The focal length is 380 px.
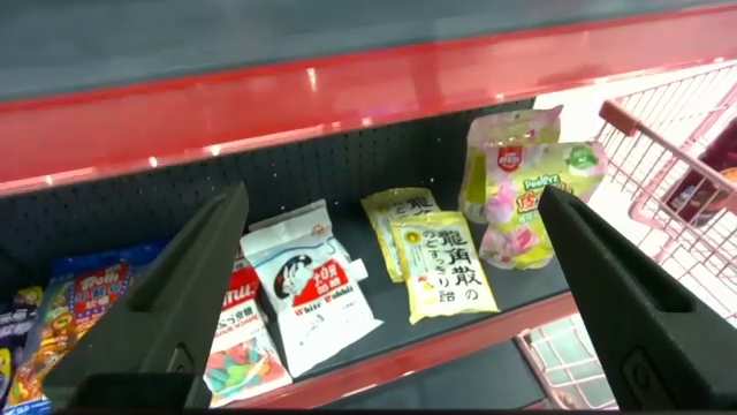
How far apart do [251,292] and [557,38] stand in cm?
46.0

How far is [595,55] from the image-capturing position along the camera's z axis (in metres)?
0.25

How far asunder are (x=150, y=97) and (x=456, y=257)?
1.644ft

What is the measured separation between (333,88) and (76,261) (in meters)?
0.58

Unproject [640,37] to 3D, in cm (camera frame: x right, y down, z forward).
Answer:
(18.5, -12.0, 25.3)

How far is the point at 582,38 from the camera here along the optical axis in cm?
24.0

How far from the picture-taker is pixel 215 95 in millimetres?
191

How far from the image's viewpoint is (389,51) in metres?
0.21

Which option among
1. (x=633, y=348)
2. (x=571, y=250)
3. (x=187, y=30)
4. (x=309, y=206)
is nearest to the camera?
(x=633, y=348)

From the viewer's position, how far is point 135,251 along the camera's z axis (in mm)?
588

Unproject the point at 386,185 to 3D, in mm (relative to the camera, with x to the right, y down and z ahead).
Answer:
(36, -56, 710)

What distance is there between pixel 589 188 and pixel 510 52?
39.2 cm

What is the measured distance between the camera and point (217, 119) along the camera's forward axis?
0.20m

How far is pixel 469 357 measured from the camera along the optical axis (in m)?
0.91

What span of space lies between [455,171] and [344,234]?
258mm

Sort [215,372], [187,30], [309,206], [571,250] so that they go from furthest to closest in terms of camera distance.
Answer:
1. [309,206]
2. [215,372]
3. [187,30]
4. [571,250]

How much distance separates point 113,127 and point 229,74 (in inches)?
2.43

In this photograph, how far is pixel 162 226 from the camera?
1.990 feet

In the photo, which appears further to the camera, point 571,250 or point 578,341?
point 578,341

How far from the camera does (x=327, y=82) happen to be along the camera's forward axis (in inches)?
8.06

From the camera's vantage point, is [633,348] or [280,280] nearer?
[633,348]

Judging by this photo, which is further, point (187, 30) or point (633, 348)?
point (187, 30)

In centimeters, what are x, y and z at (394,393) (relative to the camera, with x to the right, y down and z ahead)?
(6.2, 40.8, 86.1)
